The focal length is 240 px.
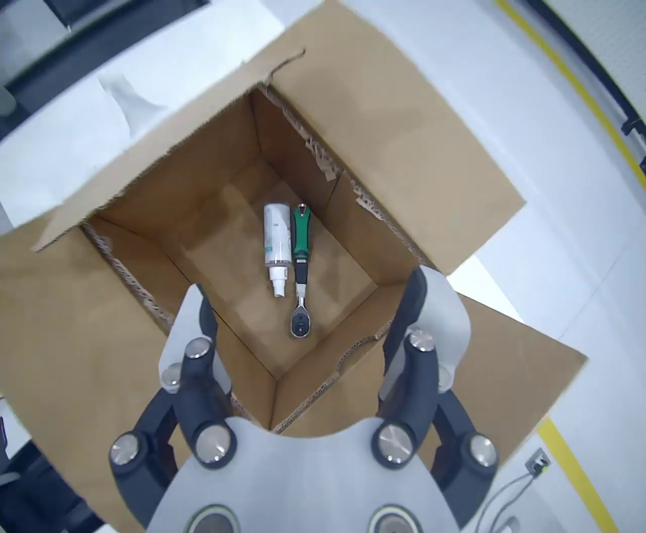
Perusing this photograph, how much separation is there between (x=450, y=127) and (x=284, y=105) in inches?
6.85

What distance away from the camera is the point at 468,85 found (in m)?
1.201

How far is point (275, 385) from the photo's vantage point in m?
0.340

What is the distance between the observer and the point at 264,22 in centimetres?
43.9

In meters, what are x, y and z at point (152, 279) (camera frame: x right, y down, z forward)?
(-0.180, 0.017, 0.261)

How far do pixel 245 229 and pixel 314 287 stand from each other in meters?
0.141

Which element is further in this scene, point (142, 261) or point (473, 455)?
point (142, 261)

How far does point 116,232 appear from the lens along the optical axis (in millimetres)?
266

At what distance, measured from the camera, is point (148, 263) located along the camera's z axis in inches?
11.11

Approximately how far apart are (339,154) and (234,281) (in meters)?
0.241

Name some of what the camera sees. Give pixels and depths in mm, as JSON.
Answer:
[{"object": "white spray bottle", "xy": [276, 244], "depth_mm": 341}, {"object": "green-handled ratchet", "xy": [300, 273], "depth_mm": 362}]

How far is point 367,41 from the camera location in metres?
0.241

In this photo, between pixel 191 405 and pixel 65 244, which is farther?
pixel 65 244

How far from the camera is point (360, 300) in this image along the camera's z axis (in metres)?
0.387

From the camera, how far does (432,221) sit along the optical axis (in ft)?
0.794

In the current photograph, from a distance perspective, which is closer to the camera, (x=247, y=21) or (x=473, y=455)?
(x=473, y=455)

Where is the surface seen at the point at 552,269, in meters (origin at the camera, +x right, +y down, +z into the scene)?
(1.154, 0.024, 1.131)

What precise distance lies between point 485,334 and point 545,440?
1.482 m
